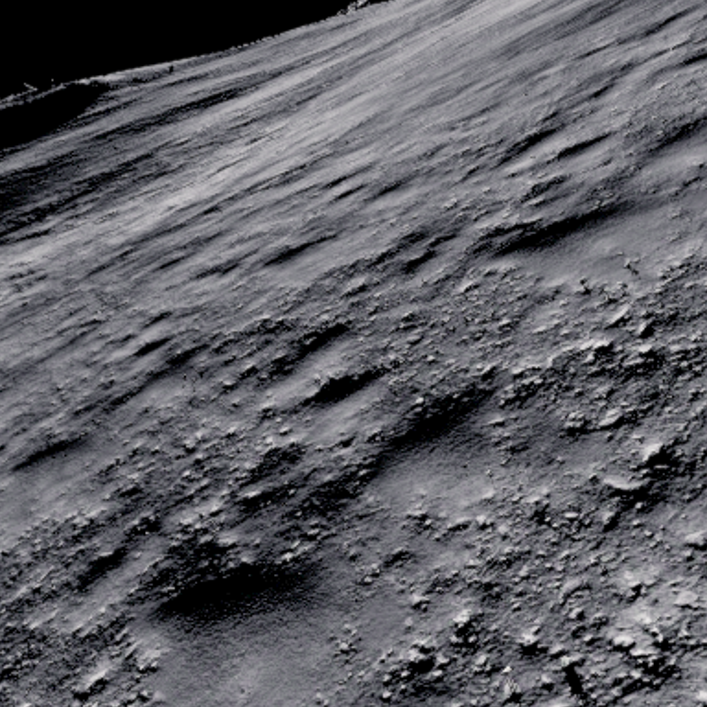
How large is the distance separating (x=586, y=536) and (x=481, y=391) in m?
1.46

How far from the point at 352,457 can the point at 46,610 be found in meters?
2.58

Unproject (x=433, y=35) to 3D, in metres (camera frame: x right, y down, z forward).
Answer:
(3.34, -12.54, 25.63)

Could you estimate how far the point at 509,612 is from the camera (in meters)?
2.59

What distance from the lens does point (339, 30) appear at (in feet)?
216

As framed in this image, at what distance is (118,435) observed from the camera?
6.24 m

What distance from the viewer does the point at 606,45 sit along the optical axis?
10242 millimetres

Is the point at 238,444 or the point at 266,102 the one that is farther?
the point at 266,102

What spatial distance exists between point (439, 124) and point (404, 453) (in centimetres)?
875

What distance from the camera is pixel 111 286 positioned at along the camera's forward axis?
12710 mm

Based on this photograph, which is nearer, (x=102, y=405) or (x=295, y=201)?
(x=102, y=405)

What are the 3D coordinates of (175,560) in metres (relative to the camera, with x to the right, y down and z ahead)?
(-1.25, 1.48, 4.07)

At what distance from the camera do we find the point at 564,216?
5.63 m

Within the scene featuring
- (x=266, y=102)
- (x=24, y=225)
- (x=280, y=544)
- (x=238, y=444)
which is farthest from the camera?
(x=266, y=102)

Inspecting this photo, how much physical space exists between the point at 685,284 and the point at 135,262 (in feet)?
39.8

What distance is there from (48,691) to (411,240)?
542 cm

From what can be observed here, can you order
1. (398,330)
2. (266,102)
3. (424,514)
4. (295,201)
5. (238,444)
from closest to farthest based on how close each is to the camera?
(424,514), (238,444), (398,330), (295,201), (266,102)

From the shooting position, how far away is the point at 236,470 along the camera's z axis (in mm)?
4642

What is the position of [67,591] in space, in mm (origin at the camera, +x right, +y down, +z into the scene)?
(-2161, 1823, 4369)

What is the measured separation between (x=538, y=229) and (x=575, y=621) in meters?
4.05

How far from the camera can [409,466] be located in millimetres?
3736

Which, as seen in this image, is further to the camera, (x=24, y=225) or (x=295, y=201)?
(x=24, y=225)

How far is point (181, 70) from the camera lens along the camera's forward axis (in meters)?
78.9
